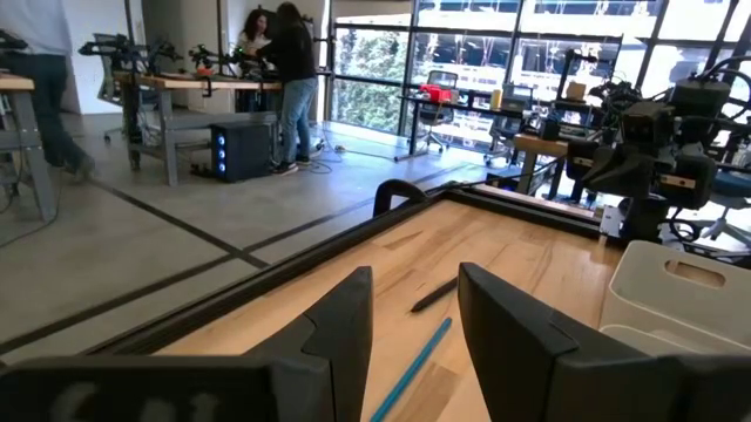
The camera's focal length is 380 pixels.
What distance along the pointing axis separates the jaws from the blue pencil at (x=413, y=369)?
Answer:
~17.2 cm
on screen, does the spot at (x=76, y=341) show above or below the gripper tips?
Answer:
below
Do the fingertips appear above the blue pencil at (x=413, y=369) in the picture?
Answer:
yes
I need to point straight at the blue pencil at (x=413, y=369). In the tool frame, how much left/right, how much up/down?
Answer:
1.9 cm to the right, 18.7 cm down
